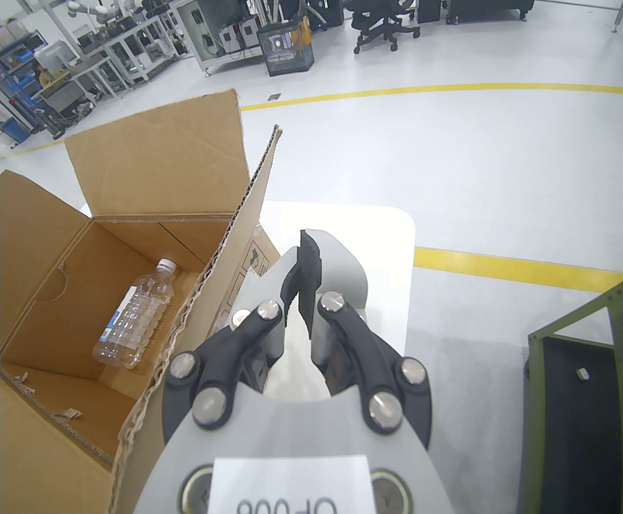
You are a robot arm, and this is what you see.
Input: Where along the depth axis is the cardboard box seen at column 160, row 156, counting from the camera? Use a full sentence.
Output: In camera coordinates, the cardboard box seen at column 160, row 156 has a depth of 0.27 metres.
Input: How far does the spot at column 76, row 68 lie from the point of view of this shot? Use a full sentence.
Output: The z-distance from the camera to the spot at column 76, row 68 is 3.37 metres.
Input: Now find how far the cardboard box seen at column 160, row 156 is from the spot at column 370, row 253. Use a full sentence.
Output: The actual distance between the spot at column 370, row 253 and the cardboard box seen at column 160, row 156 is close to 0.31 metres.
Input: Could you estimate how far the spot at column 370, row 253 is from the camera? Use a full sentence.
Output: By my estimate, the spot at column 370, row 253 is 0.37 metres from the camera.
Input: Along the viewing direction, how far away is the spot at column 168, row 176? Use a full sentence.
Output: The z-distance from the camera to the spot at column 168, row 176 is 0.28 metres.
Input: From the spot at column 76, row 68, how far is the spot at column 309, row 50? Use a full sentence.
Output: The spot at column 309, row 50 lies at a distance from the spot at column 76, row 68 of about 3.88 metres.
